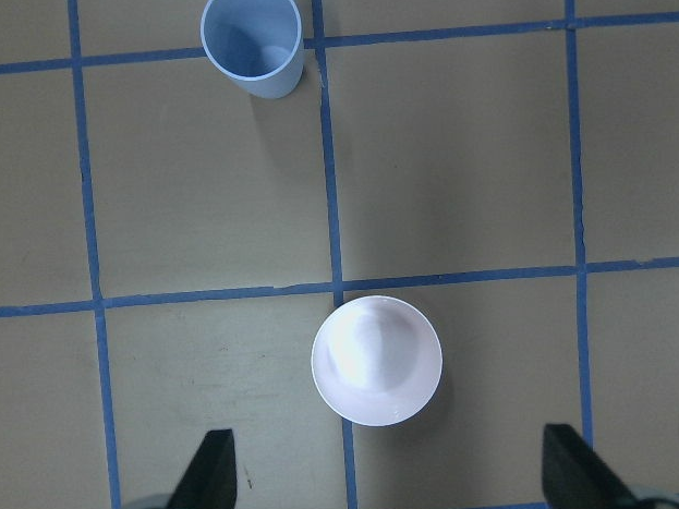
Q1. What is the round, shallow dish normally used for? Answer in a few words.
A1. Holding or serving food.

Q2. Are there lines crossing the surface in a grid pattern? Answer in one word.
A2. Yes

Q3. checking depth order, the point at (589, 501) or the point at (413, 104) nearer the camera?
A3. Depth-wise, of the point at (589, 501) and the point at (413, 104), the nearer is the point at (589, 501).

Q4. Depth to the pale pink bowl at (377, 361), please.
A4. From where the picture was taken, the pale pink bowl at (377, 361) is about 19.4 in away.

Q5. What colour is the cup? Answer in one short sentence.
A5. The cup is light blue.

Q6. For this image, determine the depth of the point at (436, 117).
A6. The z-distance from the camera to the point at (436, 117) is 19.0 in.

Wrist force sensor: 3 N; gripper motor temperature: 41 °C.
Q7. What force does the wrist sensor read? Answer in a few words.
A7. 3 N

